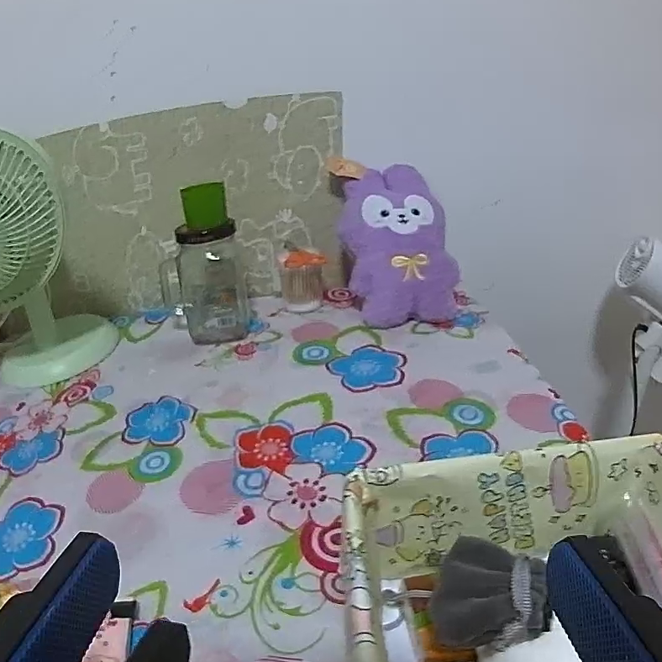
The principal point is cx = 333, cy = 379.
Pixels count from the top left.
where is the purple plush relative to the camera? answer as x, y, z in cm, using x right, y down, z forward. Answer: (7.6, -20.3, 60.0)
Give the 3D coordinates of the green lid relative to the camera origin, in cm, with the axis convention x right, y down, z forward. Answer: (-14.3, -21.2, 53.5)
